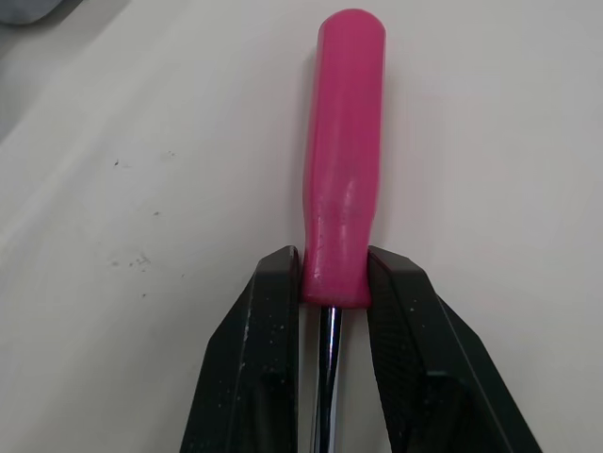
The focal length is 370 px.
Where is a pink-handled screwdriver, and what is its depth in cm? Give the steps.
Pixel: (343, 142)
Edge pixels: (305, 228), (369, 233)
Apparent size = √((369 − 305)² + (233 − 228)²) = 64 px
Physical size ≈ 1.6 cm
Depth = focal length × physical size ÷ apparent size = 370 × 1.6 ÷ 64 = 9.2 cm
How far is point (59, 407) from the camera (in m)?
0.091
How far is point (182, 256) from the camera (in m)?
0.104
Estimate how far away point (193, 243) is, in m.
0.105
